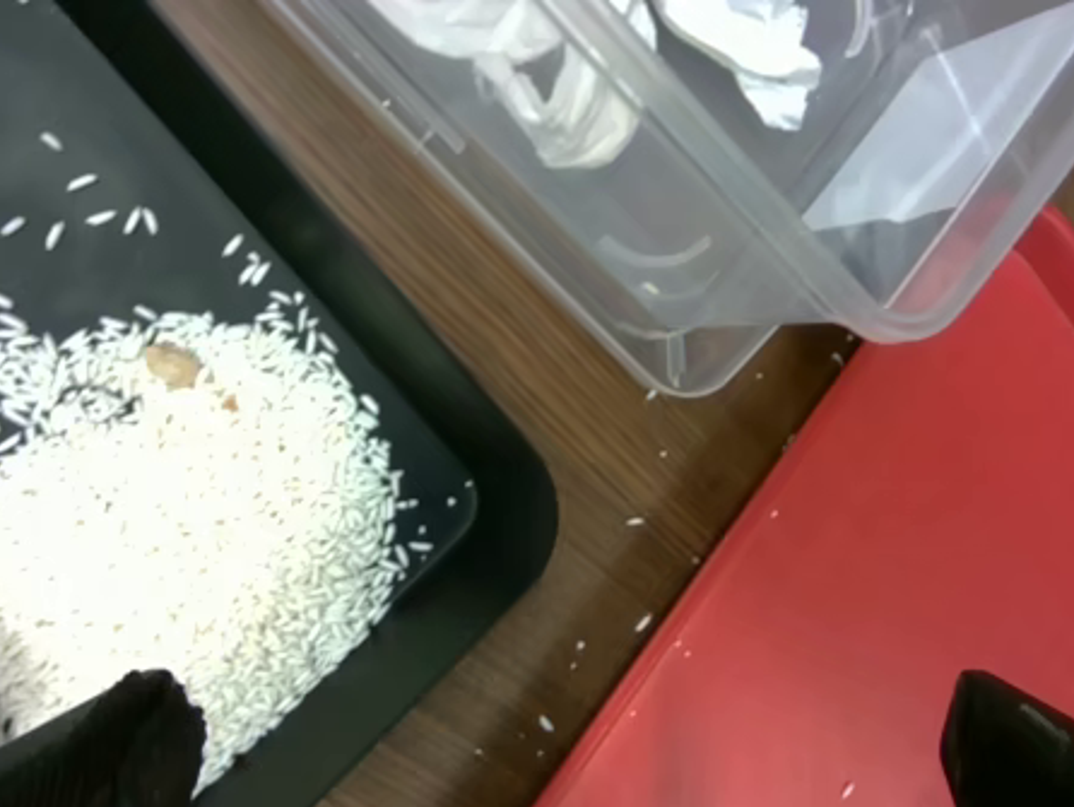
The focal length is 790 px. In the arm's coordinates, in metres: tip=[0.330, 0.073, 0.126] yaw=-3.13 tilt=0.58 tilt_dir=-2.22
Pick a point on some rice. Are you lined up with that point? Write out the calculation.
Rice: at (138, 531)
Going straight down, the gripper lands at: (390, 548)
Gap right in the picture ≈ -0.063 m
Gap up in the picture ≈ 0.008 m
Picture right, in the arm's axes = (cos(yaw), sin(yaw)) = (cos(-3.13), sin(-3.13)) = (-1.000, -0.012)
Picture up, in the arm's axes = (-sin(yaw), cos(yaw)) = (0.012, -1.000)
Move = gap right · picture right + gap up · picture up = -0.063 · (-1.000, -0.012) + 0.008 · (0.012, -1.000) = (0.063, -0.007) m
Target = tip + move = (0.330, 0.073) + (0.063, -0.007) = (0.393, 0.066) m
Distance to move = √(0.063² + (-0.007)²) = 0.063 m
Lined up (within 0.02 m)? 0.063 ≥ 0.02, so no
